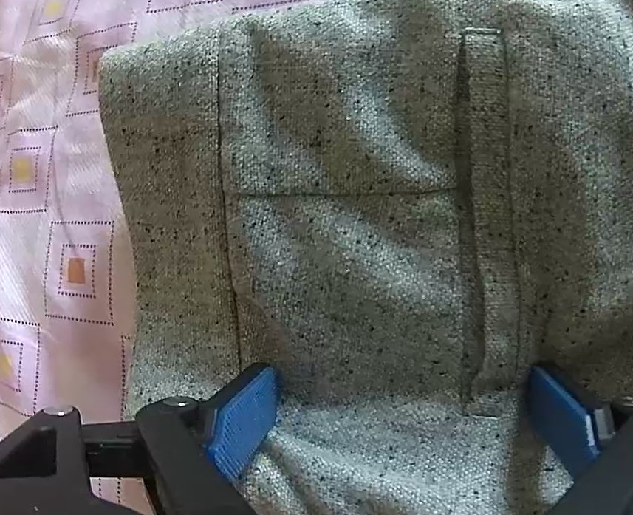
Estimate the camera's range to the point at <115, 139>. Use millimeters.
Roughly 157 millimeters

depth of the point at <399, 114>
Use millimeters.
Roughly 135 millimeters

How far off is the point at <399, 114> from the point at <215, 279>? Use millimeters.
Roughly 65 millimeters

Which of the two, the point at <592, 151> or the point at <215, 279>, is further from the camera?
The point at <215, 279>

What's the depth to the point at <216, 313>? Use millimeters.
Roughly 150 millimeters

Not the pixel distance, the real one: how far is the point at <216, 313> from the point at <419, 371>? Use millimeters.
Roughly 57 millimeters

